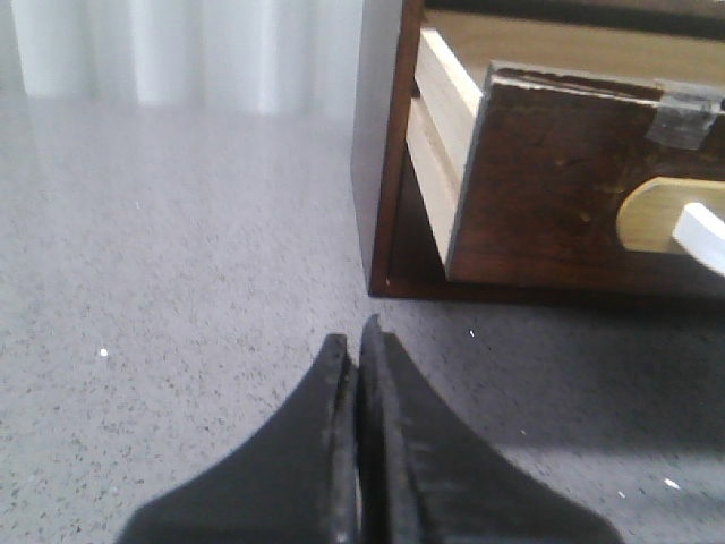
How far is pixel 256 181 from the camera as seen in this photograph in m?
0.573

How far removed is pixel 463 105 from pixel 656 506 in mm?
208

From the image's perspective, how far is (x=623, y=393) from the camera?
331 millimetres

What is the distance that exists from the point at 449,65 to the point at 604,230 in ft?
0.343

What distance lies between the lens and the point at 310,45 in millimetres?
746

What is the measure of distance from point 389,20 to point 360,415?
303 millimetres

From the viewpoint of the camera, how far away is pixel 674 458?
28.9cm

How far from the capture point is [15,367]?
0.305 meters

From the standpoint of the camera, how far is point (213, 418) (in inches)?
11.27

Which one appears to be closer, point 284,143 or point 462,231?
point 462,231

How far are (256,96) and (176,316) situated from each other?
489 millimetres

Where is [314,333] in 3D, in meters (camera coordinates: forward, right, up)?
(0.355, -0.031, -0.055)

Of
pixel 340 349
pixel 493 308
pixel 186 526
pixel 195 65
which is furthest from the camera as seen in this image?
pixel 195 65

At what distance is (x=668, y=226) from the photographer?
0.196m

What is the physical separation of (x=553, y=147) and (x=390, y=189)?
0.600 feet

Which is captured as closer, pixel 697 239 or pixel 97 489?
pixel 697 239

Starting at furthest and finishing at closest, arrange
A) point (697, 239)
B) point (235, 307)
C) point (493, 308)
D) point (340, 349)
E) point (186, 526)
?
1. point (493, 308)
2. point (235, 307)
3. point (697, 239)
4. point (340, 349)
5. point (186, 526)

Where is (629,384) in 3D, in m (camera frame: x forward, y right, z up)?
(0.339, 0.161, -0.083)

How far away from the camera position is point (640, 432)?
30.4cm

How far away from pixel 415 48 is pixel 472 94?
4.67 inches

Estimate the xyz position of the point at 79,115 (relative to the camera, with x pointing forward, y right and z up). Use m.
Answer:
(0.709, -0.359, 0.167)

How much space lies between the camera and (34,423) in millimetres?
273

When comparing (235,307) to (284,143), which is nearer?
(235,307)
